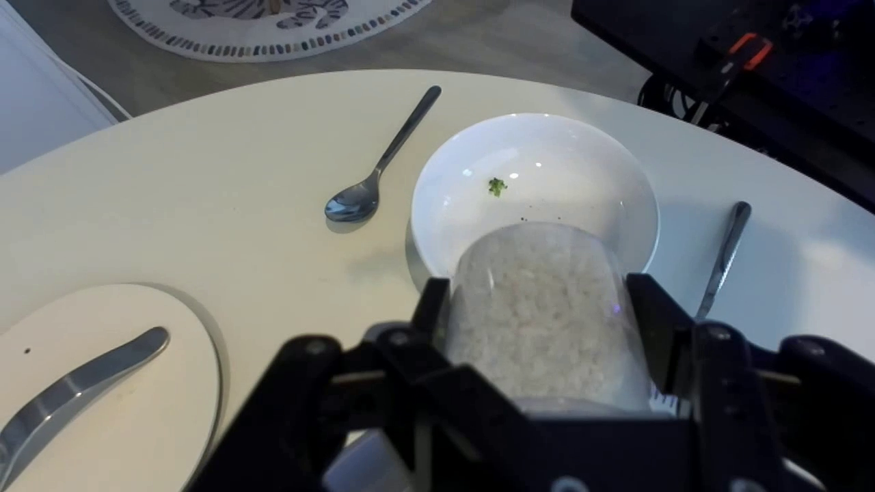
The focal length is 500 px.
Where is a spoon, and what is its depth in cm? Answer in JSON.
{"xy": [351, 206], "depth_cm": 42.2}
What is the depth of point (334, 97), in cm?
51.0
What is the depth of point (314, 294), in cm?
40.5
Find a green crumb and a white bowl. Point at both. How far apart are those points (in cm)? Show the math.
Green crumb: at (496, 183), depth ~ 42.7 cm
White bowl: at (572, 175), depth ~ 41.7 cm
Gap in the image plane ~ 6.2 cm
Depth gap = 42.7 - 41.7 = 1.0 cm
Distance = sqrt(gap in the image plane**2 + depth gap**2) = sqrt(6.2**2 + 1.0**2) = 6.3 cm
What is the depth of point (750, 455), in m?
0.076
